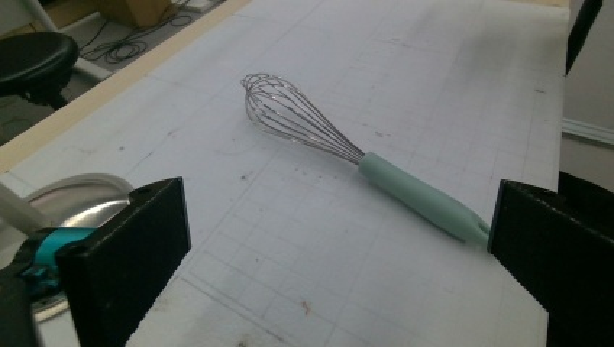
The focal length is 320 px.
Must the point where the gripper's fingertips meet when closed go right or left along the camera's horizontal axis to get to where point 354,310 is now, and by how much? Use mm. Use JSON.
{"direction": "right", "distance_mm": 23}

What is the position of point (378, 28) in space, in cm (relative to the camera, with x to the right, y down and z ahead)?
(10.9, -22.3, 47.9)

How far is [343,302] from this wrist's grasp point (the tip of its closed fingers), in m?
0.140

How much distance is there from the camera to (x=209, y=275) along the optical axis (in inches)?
9.63

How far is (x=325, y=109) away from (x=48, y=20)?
184.4 centimetres

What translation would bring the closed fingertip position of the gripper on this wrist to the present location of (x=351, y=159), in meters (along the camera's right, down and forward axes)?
(0.033, -0.021, 0.191)

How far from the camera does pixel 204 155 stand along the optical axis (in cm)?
33.0

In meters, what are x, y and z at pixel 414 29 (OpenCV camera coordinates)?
(0.161, -0.216, 0.469)

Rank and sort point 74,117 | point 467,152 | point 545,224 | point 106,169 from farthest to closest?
point 74,117 → point 106,169 → point 467,152 → point 545,224

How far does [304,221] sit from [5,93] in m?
1.104

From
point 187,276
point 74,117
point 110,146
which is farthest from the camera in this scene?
point 74,117

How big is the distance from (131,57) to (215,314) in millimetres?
1988

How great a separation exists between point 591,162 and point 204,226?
1.350m

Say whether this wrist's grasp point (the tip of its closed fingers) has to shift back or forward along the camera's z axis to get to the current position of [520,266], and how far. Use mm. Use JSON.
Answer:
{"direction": "back", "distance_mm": 33}

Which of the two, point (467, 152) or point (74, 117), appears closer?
point (467, 152)

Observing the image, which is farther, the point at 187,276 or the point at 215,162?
the point at 215,162

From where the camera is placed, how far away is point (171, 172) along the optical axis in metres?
0.317

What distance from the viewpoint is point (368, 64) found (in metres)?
0.418

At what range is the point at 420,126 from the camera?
1.095 feet

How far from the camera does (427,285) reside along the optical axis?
227mm

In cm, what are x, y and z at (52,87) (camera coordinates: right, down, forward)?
(-79.3, -26.9, 97.1)

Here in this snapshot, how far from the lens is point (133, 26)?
2023mm

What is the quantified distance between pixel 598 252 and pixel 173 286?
25.0 centimetres

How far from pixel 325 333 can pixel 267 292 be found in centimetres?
5.1

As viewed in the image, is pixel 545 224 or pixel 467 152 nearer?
pixel 545 224

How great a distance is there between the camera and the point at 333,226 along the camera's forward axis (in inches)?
10.42

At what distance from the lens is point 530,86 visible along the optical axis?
36.4cm
